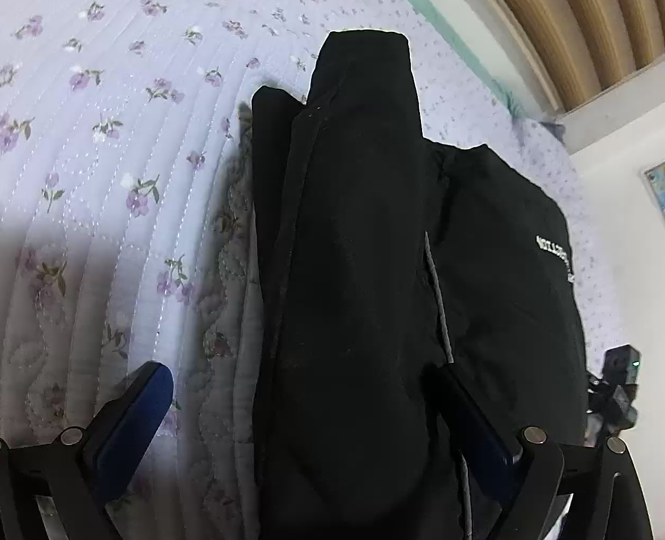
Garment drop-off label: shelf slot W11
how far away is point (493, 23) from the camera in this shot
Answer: Around 0.618m.
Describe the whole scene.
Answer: A dark garment lies loosely folded on a pale quilted cover with small purple flowers. Black gripper jaws with blue pads reach in from the bottom edge, and another black device is visible at the right. A pale wall and a brown ridged surface appear in the upper right.
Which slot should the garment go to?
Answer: Shelf slot W11
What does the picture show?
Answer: A robot gripper is positioned over a folded black garment on a flowered quilt.
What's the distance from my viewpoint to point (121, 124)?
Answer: Around 0.097m.
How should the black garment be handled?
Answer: Grip a fold of the fabric gently and lift slowly so it doesn't snag.
